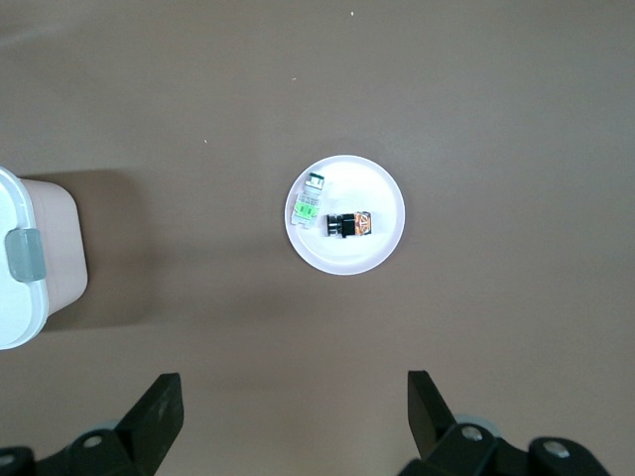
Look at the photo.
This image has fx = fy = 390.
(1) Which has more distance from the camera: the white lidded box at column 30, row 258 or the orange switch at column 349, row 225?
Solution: orange switch
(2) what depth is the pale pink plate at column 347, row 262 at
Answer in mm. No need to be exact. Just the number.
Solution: 612
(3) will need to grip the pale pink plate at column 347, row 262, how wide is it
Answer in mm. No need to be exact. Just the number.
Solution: 185
